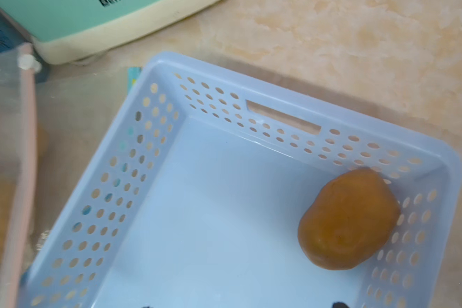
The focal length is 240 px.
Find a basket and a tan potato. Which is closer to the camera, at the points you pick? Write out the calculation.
Basket: pixel (217, 157), depth ≈ 26.4 cm
Tan potato: pixel (348, 223), depth ≈ 18.1 cm
Comparison: 18.1 < 26.4
Closer: tan potato
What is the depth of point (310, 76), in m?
0.276
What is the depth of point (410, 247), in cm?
16.6
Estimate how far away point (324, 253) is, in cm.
18.6
